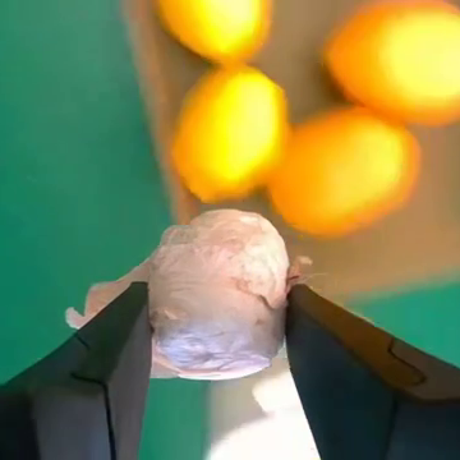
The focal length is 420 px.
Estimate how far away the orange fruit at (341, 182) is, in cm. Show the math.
Real size ≈ 6.8 cm
Edges: (316, 235), (375, 114)
Apparent size = √((375 − 316)² + (235 − 114)²) = 135 px
Depth = focal length × real size / apparent size = 420 × 6.8 / 135 = 21.2 cm
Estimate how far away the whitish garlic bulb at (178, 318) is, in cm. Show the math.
Real size ≈ 3.9 cm
Edges: (178, 225), (178, 376)
Apparent size = 376 − 225 = 151 px
Depth = focal length × real size / apparent size = 420 × 3.9 / 151 = 10.8 cm
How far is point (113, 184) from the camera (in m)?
0.251
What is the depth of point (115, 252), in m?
0.263
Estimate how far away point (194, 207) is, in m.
0.240
